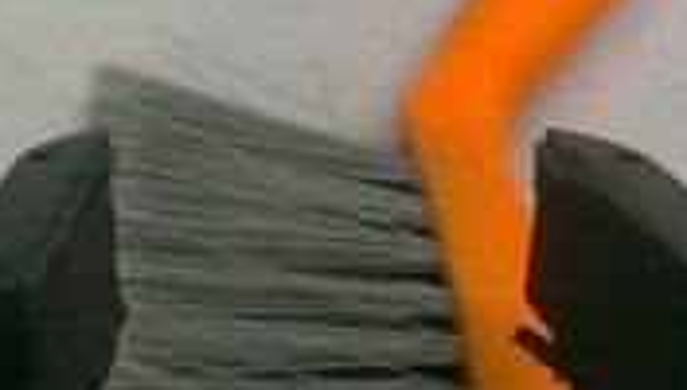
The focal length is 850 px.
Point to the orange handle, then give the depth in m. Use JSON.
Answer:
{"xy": [470, 115], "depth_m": 0.165}

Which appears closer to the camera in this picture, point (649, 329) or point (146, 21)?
point (649, 329)

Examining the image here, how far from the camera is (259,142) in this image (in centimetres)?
16.6

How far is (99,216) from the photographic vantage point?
0.287ft

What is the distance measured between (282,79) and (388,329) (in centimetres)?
6.0

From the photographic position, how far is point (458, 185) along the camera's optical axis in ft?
0.51

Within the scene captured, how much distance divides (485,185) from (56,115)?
0.09 meters

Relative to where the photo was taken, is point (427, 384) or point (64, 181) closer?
point (64, 181)

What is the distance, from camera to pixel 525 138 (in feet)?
0.56

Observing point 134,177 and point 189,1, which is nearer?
point 134,177

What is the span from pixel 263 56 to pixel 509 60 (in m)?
0.05

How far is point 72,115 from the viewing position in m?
0.17

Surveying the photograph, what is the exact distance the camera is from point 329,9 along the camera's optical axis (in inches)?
7.21

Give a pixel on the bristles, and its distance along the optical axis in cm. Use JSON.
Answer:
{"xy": [282, 325], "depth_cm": 14.0}

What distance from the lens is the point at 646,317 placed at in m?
0.08

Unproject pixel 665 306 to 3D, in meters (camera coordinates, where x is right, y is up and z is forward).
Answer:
(0.027, -0.009, 0.077)

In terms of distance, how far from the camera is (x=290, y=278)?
0.482 feet

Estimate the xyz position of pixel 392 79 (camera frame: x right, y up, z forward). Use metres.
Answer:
(0.009, 0.024, 0.176)

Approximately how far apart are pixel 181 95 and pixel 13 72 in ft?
0.12
